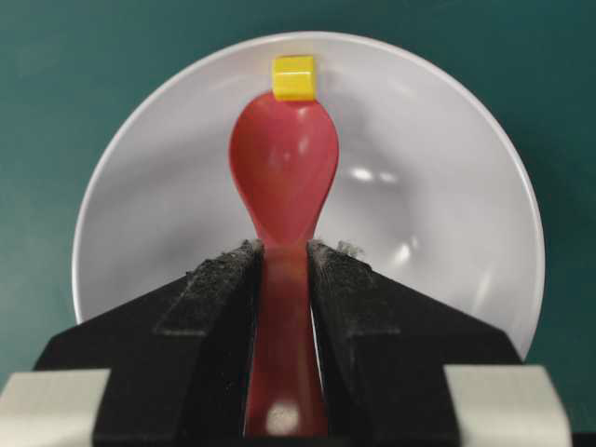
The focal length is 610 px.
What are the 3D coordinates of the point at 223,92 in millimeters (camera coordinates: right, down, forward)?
(-27, -52, 228)

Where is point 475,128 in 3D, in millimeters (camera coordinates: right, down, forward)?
(62, -35, 208)

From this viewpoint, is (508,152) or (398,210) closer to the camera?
(508,152)

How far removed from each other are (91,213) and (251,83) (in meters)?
0.08

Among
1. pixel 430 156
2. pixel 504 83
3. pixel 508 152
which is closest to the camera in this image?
pixel 508 152

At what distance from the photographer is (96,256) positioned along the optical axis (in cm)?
21.3

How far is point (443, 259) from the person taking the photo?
234 mm

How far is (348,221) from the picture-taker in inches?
10.11

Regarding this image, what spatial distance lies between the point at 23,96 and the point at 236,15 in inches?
4.62

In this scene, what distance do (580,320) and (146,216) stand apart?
0.574 ft

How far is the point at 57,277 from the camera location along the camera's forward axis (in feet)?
0.92

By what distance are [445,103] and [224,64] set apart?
8.0cm

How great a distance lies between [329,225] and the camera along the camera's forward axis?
10.12 inches

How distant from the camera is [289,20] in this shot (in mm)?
296

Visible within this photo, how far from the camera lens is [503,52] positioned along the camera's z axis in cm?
27.4

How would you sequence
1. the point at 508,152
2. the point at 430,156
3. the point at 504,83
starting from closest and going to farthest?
1. the point at 508,152
2. the point at 430,156
3. the point at 504,83

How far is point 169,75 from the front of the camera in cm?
29.9

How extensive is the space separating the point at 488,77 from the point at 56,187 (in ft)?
0.69

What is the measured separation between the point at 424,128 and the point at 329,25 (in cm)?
9.5

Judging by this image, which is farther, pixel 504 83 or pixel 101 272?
pixel 504 83

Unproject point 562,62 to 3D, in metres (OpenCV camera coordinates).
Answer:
(0.119, -0.075, 0.268)

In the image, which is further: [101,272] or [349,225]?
[349,225]

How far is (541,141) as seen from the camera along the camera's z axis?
0.26 m
